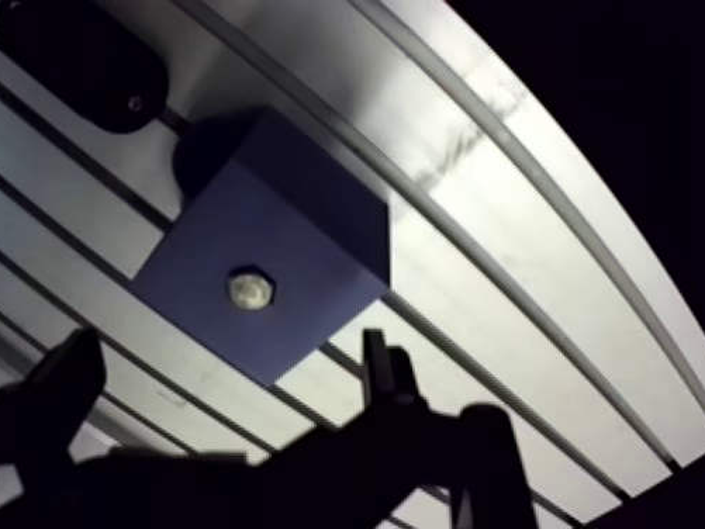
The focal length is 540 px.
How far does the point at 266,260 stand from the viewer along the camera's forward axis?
7.71 inches

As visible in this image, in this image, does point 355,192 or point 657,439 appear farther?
point 657,439

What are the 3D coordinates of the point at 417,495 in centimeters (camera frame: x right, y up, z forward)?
(5.0, -17.5, 38.0)

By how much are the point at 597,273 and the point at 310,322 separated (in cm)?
16.2

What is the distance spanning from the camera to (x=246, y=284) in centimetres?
20.0

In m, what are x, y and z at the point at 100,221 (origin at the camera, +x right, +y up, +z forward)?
(-0.137, 0.024, 0.271)

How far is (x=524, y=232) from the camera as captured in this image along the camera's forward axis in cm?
26.0

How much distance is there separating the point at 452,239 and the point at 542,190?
0.053 metres

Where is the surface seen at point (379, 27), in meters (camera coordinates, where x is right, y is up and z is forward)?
(0.012, 0.102, 0.216)

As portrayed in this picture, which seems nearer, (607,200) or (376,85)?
(376,85)

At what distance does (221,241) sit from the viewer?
192 millimetres

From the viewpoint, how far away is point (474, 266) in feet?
0.893

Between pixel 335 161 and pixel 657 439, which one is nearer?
pixel 335 161

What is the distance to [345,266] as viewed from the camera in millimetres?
195

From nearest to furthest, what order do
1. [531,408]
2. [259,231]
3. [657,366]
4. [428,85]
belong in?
[259,231] < [428,85] < [657,366] < [531,408]

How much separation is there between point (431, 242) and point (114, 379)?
0.749ft

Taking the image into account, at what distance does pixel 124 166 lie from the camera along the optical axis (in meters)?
0.253

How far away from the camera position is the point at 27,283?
29.7 centimetres

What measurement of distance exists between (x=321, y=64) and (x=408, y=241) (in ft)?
0.316

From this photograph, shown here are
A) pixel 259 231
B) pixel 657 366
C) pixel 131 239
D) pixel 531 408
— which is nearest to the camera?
pixel 259 231

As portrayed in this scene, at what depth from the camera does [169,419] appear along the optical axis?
0.350m

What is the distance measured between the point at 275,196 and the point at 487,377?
19.9cm

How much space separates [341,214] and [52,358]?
0.390 feet
